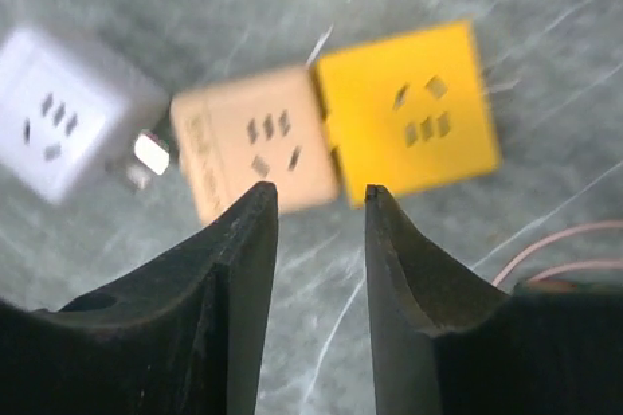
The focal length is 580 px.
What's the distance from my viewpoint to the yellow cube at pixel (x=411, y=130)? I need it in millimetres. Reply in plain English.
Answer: The distance between the lens and the yellow cube at pixel (x=411, y=130) is 227 mm.
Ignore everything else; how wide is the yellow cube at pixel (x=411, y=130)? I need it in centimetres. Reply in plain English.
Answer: The real-world width of the yellow cube at pixel (x=411, y=130) is close to 6.3 cm.
